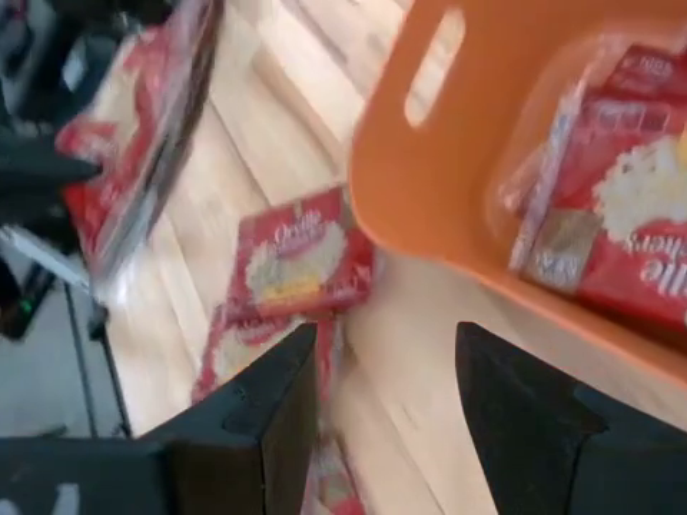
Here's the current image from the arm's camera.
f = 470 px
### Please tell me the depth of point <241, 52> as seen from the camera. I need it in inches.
20.6 in

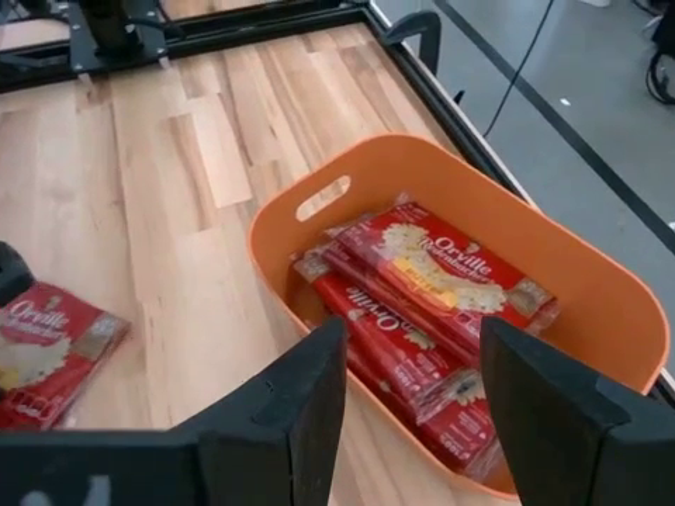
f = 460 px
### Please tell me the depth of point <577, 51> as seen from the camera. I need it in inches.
89.4 in

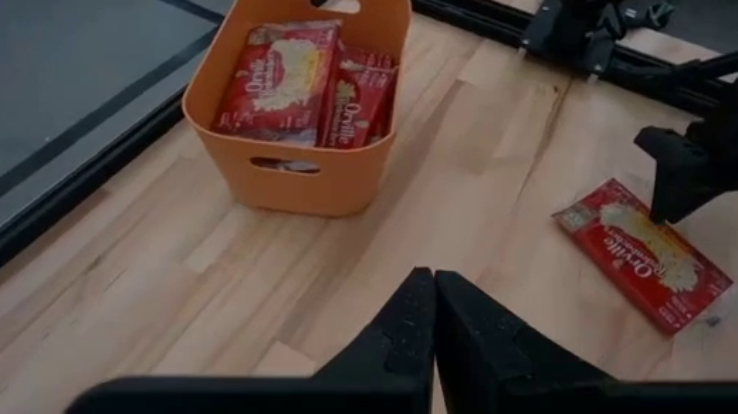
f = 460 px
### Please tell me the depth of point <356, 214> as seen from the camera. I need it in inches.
19.3 in

